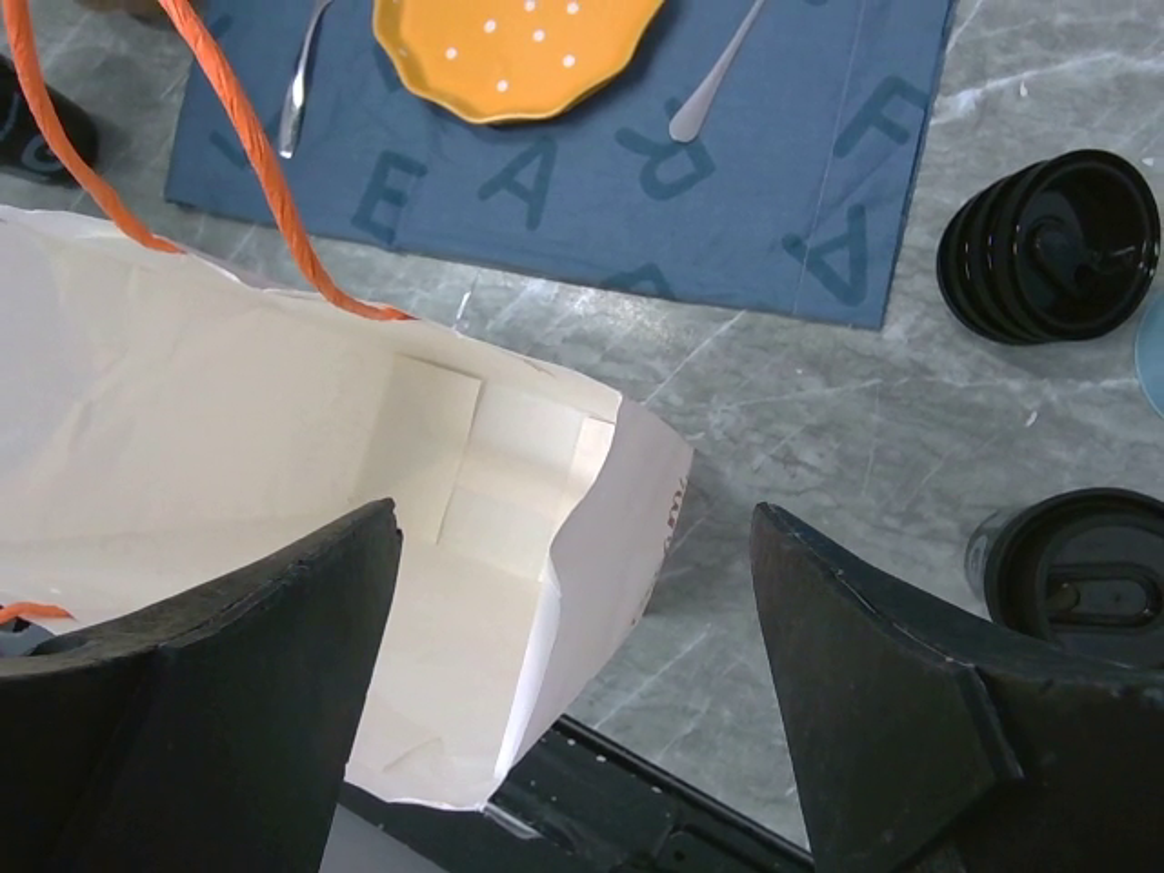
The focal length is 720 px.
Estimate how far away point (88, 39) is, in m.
0.541
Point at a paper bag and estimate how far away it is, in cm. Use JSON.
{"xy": [200, 417], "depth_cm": 31.5}
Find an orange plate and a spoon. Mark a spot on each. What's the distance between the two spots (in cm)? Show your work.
Orange plate: at (486, 59), depth ~ 46.1 cm
Spoon: at (688, 119), depth ~ 43.8 cm
Offset in the image plane ~ 13.7 cm
Depth offset = 46.1 - 43.8 = 2.3 cm
Total distance = sqrt(offset in the image plane**2 + depth offset**2) = sqrt(13.7**2 + 2.3**2) = 13.9 cm
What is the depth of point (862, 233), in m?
0.414
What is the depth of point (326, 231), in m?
0.487
